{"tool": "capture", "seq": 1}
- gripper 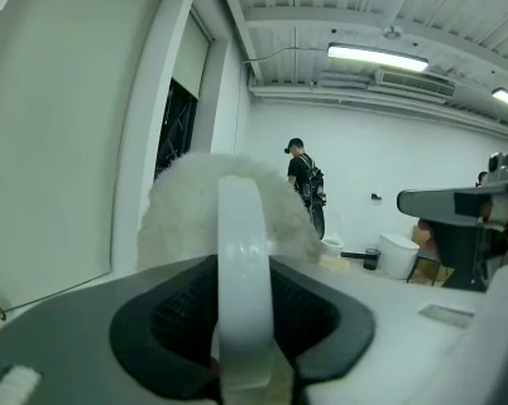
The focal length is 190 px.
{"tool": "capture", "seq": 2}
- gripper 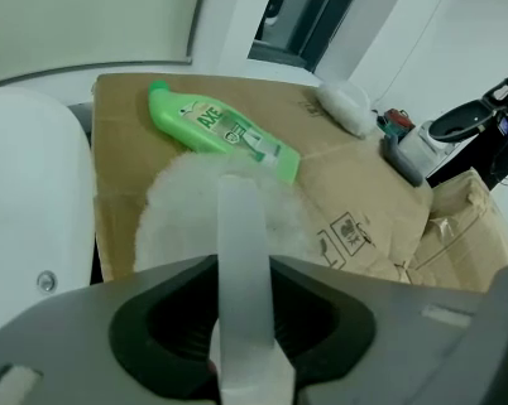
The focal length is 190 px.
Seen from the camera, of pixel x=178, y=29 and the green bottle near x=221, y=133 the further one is pixel x=178, y=29.
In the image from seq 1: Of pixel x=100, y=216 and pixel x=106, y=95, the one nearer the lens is pixel x=106, y=95.
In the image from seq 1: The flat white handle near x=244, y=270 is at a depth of 8.4 cm.
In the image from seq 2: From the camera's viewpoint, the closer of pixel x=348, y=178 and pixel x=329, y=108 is pixel x=348, y=178.
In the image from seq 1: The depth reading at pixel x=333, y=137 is 300.2 cm.
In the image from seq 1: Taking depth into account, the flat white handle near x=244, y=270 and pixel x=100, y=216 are 115.8 cm apart.
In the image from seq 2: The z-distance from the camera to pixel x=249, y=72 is 68.1 cm.
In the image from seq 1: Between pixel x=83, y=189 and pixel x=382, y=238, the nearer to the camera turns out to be pixel x=83, y=189.
